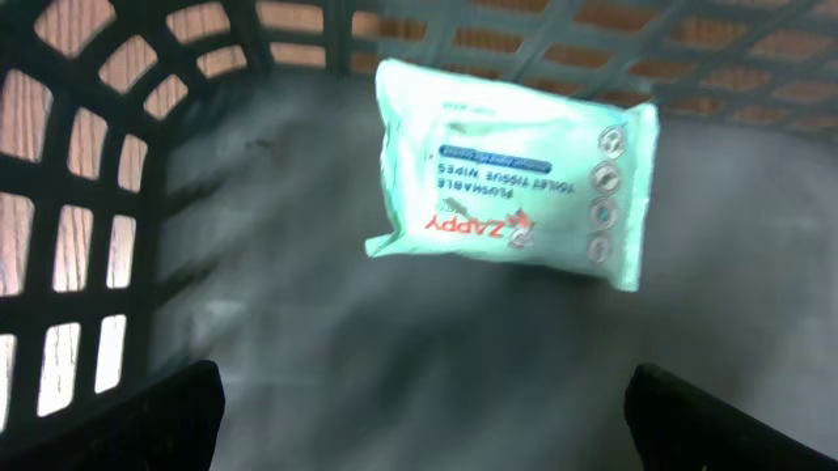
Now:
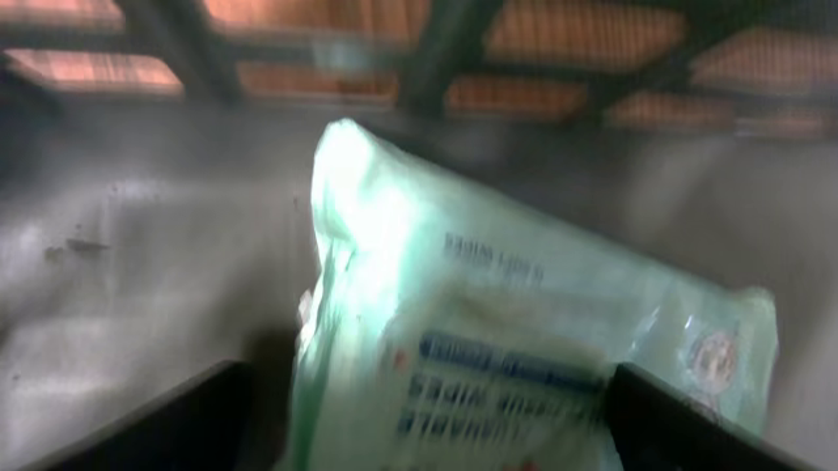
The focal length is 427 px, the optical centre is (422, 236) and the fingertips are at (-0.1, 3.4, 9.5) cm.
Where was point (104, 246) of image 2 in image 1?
[272, 143]
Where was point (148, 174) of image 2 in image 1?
[298, 110]
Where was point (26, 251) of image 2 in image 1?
[236, 143]
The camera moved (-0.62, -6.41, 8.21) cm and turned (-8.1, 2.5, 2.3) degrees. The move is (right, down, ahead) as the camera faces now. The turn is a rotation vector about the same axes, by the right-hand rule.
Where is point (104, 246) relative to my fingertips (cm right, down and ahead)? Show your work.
Same point in image 1: (272, 143)
Lens distortion: small
Without the rotation = (272, 143) rotated by (8.1, -2.5, -2.3) degrees = (239, 82)
Parallax in y = 82 − 246 = -164 px
Pixels from centre = 82 − 236 = -154 px
Depth = (focal length × move down − pixels from centre × move ahead) / parallax = (427 × (-6.41) − (-154) × 8.21) / (-164) = (-2737.07 − (-1264.34)) / (-164) = -1472.73 / (-164) = 9.0 cm
Right of the camera = (x − centre x) × depth / focal length = (104 − 422) × 9.0 / 427 = -6.7 cm
Down from the camera = (y − centre y) × depth / focal length = (246 − 236) × 9.0 / 427 = 0.2 cm
Offset = (right, down, depth) − fingertips = (-6.7, 0.2, 9.0) − (-0.1, 3.4, 9.5) = (-6.6, -3.2, -0.5) cm
Is that point where the fingertips would close? no
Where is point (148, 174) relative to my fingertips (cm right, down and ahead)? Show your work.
Same point in image 1: (298, 110)
Lens distortion: small
Without the rotation = (298, 110) rotated by (8.1, -2.5, -2.3) degrees = (264, 45)
Parallax in y = 45 − 174 = -129 px
Pixels from centre = 45 − 236 = -191 px
Depth = (focal length × move down − pixels from centre × move ahead) / parallax = (427 × (-6.41) − (-191) × 8.21) / (-129) = (-2737.07 − (-1568.11)) / (-129) = -1168.96 / (-129) = 9.1 cm
Right of the camera = (x − centre x) × depth / focal length = (148 − 422) × 9.1 / 427 = -5.8 cm
Down from the camera = (y − centre y) × depth / focal length = (174 − 236) × 9.1 / 427 = -1.3 cm
Offset = (right, down, depth) − fingertips = (-5.8, -1.3, 9.1) − (-0.1, 3.4, 9.5) = (-5.7, -4.7, -0.4) cm
Is that point where the fingertips would close? no
